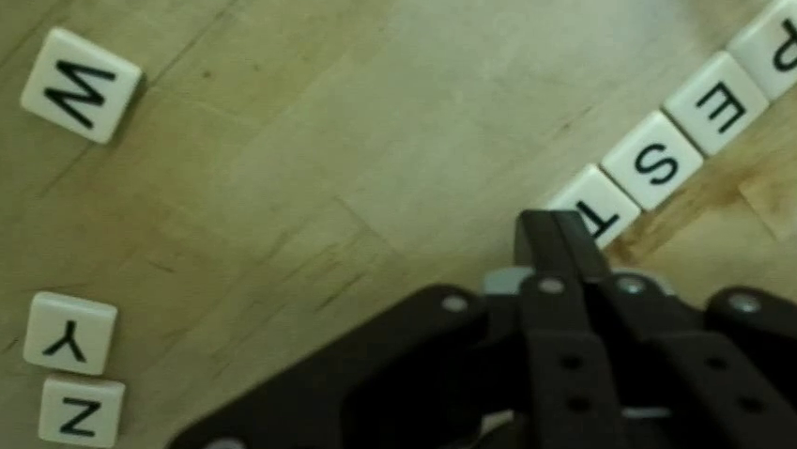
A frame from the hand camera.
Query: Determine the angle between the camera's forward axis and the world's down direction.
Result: about 26 deg
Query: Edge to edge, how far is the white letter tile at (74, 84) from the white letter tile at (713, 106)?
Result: about 11.9cm
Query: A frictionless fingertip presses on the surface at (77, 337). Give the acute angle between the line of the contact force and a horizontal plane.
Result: about 88 deg
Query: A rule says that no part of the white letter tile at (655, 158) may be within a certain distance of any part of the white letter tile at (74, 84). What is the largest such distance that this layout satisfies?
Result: about 10.8cm
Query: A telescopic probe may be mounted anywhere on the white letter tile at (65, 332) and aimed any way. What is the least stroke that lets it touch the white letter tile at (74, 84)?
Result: about 4.1cm
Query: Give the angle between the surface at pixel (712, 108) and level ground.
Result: about 6 deg
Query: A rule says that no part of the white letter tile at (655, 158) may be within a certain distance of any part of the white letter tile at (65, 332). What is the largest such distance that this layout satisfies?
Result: about 12.3cm
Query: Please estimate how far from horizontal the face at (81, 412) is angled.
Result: about 1 deg
